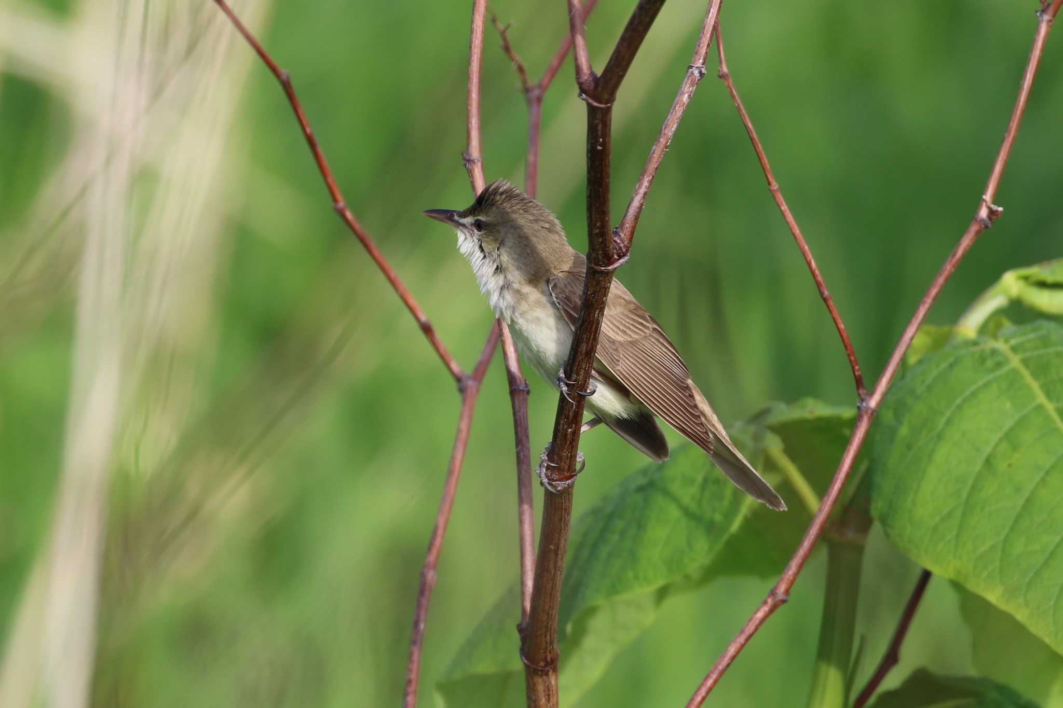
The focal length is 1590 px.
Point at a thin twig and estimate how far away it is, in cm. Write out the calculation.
Pixel: (787, 217)
Edge pixels: (717, 22), (867, 395)
Span in the image = sqrt((867 - 717)^2 + (395 - 22)^2) = 402 px
Physical span: about 15.3 cm
Distance = focal length * physical span / span in the image = 1590 * 15.3 / 402 = 60.5 cm
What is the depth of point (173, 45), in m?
0.688
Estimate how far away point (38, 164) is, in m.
0.863
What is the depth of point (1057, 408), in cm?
57.7
